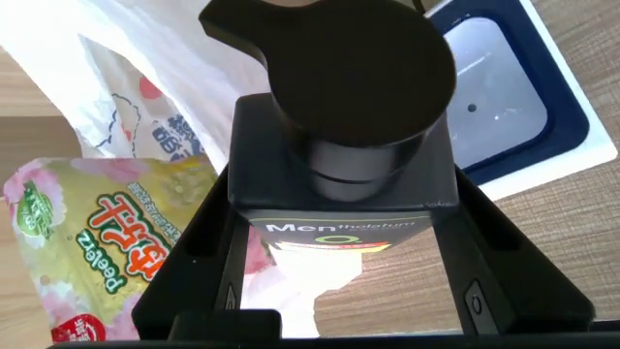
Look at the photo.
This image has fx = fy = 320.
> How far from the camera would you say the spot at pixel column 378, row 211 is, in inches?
Roughly 3.4 in
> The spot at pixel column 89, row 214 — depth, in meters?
Roughly 0.253 m
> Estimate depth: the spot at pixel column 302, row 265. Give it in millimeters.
Roughly 225 mm
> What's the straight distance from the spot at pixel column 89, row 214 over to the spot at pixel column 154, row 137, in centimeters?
Roughly 13.8 cm
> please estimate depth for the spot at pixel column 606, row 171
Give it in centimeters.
Roughly 18.7 cm
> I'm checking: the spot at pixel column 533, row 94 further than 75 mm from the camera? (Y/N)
Y
